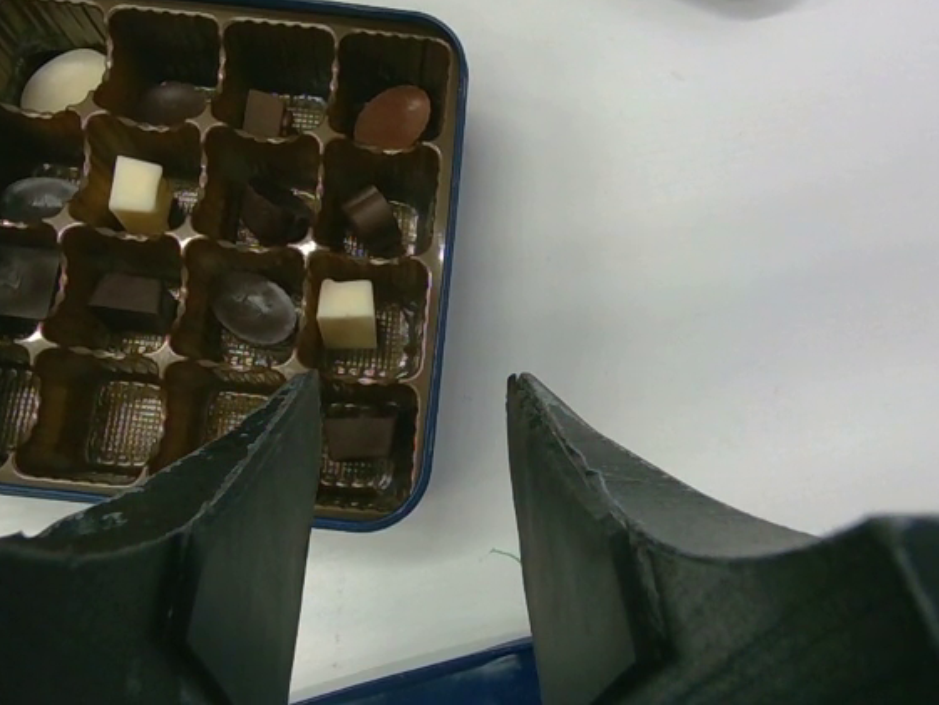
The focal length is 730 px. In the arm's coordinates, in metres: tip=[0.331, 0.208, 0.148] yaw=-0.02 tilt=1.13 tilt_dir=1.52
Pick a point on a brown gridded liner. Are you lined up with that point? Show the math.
Brown gridded liner: at (61, 404)
Where the gripper would land if it went straight down: (393, 427)
Gap right in the picture ≈ -0.119 m
Gap up in the picture ≈ 0.007 m
Picture right, in the arm's axes = (cos(yaw), sin(yaw)) = (cos(-0.02), sin(-0.02)) = (1.000, -0.020)
Picture up, in the arm's axes = (-sin(yaw), cos(yaw)) = (0.020, 1.000)
Move = gap right · picture right + gap up · picture up = -0.119 · (1.000, -0.020) + 0.007 · (0.020, 1.000) = (-0.119, 0.009) m
New position = tip + move = (0.331, 0.208) + (-0.119, 0.009) = (0.212, 0.217) m
Distance to move = √((-0.119)² + 0.009²) = 0.119 m
Lined up (within 0.02 m)? 0.119 ≥ 0.02, so no
